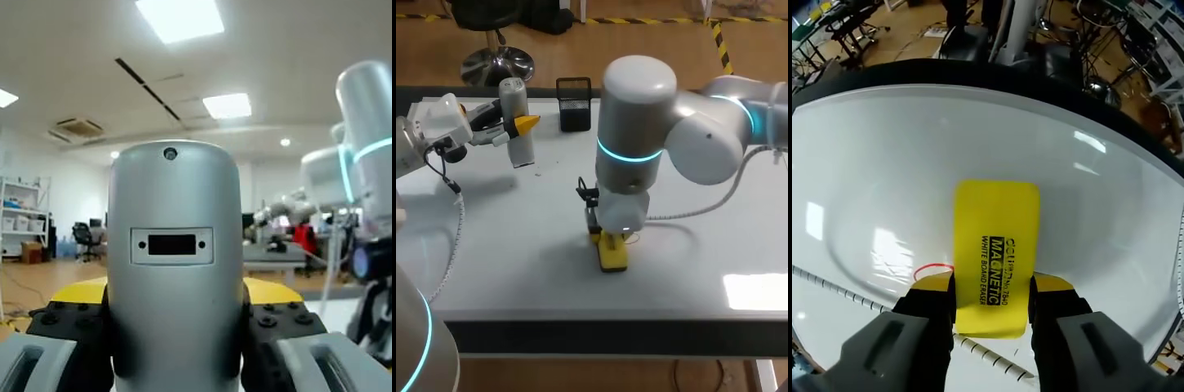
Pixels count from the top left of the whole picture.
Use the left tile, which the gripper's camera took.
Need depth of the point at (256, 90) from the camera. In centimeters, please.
About 291.9cm.

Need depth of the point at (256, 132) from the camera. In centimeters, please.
About 405.8cm.

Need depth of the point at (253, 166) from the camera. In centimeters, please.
About 510.3cm.

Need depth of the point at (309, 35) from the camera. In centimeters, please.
About 179.0cm.

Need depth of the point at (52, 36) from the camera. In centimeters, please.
About 170.3cm.

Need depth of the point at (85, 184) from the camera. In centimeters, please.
About 538.9cm.

